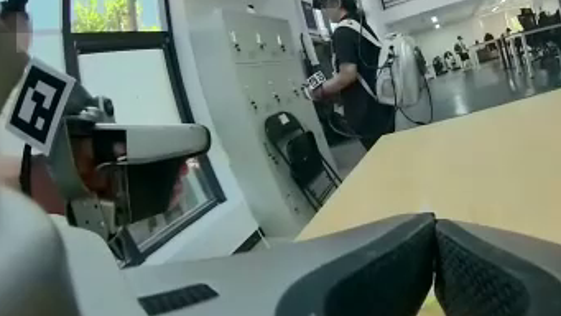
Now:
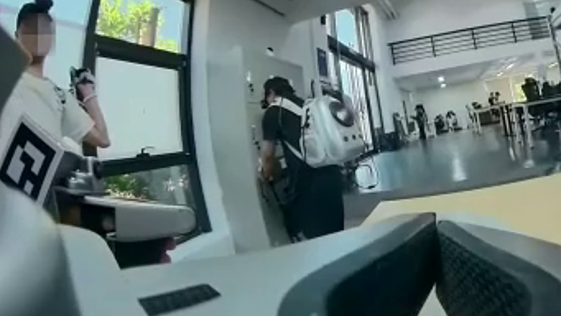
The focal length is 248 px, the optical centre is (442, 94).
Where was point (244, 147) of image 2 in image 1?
[241, 109]
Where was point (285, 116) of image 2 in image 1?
moved
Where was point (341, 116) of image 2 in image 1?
moved
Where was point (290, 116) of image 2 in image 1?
moved
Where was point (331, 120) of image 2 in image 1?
moved
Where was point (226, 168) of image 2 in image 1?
[227, 134]
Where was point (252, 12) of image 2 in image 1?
out of view
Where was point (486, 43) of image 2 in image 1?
out of view
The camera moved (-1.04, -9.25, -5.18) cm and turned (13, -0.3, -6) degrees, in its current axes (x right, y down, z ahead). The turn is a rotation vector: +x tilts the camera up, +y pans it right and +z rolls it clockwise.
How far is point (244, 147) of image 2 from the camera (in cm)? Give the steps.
Same point in image 1: (241, 109)
Lens distortion: too large to triangulate
Depth by eye ≈ 149.6 cm
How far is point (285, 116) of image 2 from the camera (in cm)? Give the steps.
Same point in image 1: it moved, so can't triangulate
Depth by eye ≈ 134.7 cm
